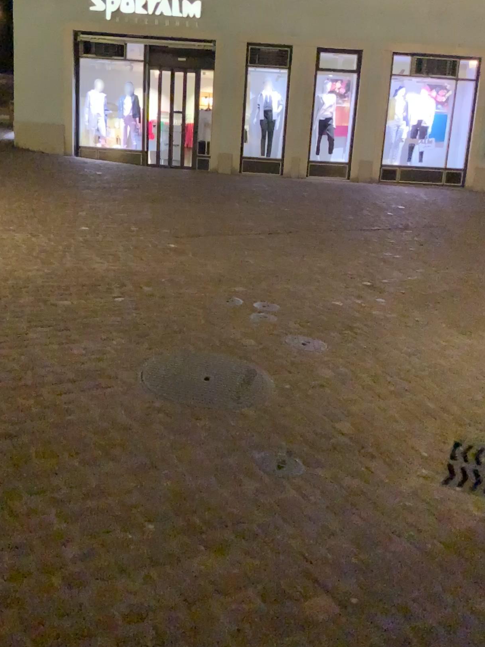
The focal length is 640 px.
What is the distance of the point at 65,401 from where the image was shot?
292cm

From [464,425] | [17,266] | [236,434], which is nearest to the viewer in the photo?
[236,434]

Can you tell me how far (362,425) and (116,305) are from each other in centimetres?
198

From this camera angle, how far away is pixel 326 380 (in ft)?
11.6

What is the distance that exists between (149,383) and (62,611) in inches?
61.1

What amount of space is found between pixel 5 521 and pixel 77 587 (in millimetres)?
396

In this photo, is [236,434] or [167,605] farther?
[236,434]

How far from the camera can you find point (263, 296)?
16.0 ft

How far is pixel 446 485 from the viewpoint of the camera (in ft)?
8.72

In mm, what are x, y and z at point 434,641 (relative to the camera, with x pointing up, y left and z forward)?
(-879, -531, 1778)

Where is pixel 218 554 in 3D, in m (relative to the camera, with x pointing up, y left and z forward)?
(-0.74, 0.08, 2.04)

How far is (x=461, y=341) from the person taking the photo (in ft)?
14.2

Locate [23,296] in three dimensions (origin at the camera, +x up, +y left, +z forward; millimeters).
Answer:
(179, 1467, 4253)

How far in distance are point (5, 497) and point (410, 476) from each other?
160cm

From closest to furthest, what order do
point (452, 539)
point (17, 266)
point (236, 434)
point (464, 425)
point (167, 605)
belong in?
point (167, 605), point (452, 539), point (236, 434), point (464, 425), point (17, 266)

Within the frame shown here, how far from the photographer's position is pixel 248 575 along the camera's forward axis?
6.43 feet

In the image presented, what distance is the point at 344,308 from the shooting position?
478 cm

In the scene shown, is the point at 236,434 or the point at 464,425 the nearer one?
the point at 236,434

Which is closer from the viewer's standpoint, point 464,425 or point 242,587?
point 242,587

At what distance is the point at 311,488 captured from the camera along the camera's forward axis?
249 centimetres

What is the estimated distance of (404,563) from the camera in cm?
210

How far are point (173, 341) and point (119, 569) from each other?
1993mm

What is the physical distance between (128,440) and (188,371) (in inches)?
32.2
